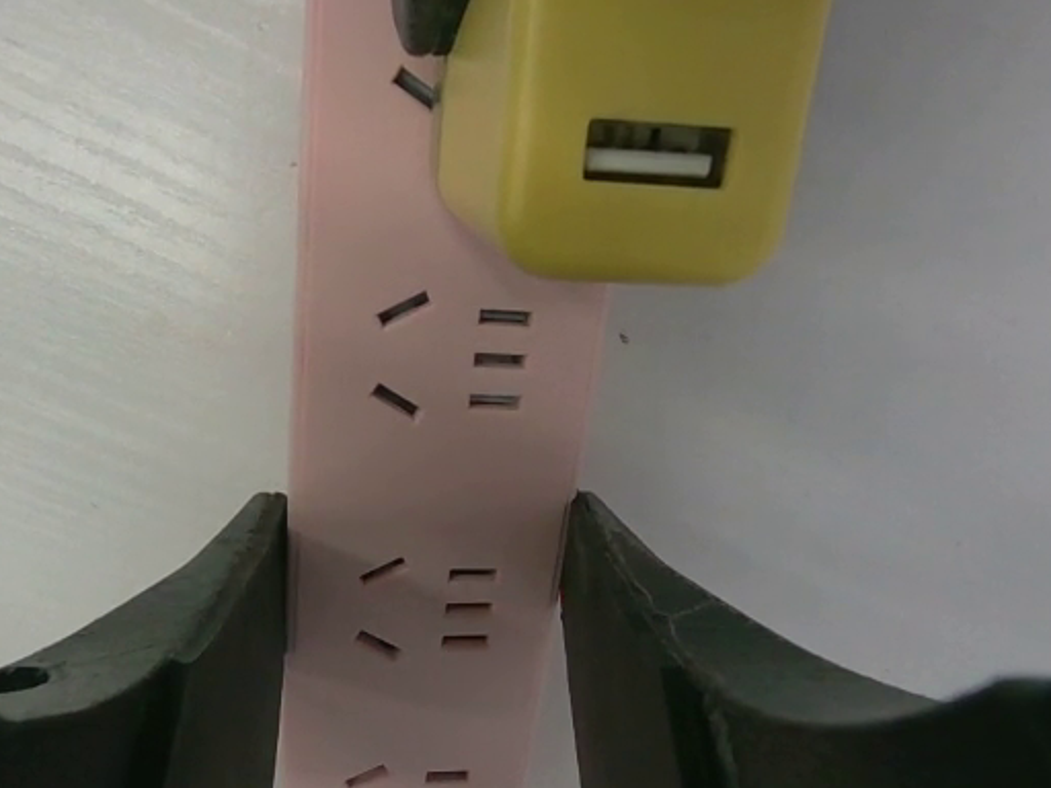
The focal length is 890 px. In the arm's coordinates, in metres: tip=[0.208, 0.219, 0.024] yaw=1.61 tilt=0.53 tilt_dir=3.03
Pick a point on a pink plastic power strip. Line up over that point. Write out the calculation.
Pink plastic power strip: pixel (450, 343)
Spot straight below the gripper: (427, 509)
Gap right in the image ≈ 0.002 m
Gap up in the image ≈ 0.033 m
Image right, in the arm's axes = (cos(yaw), sin(yaw)) = (cos(1.61), sin(1.61)) = (-0.039, 0.999)
Image up, in the arm's axes = (-sin(yaw), cos(yaw)) = (-0.999, -0.039)
Move = gap right * image right + gap up * image up = 0.002 * (-0.039, 0.999) + 0.033 * (-0.999, -0.039) = (-0.033, 0.001) m
New position = tip + move = (0.208, 0.219) + (-0.033, 0.001) = (0.175, 0.220) m
Length of the move = sqrt((-0.033)^2 + 0.001^2) = 0.033 m
Lined up before moving (within 0.02 m)? 0.033 >= 0.02, so no
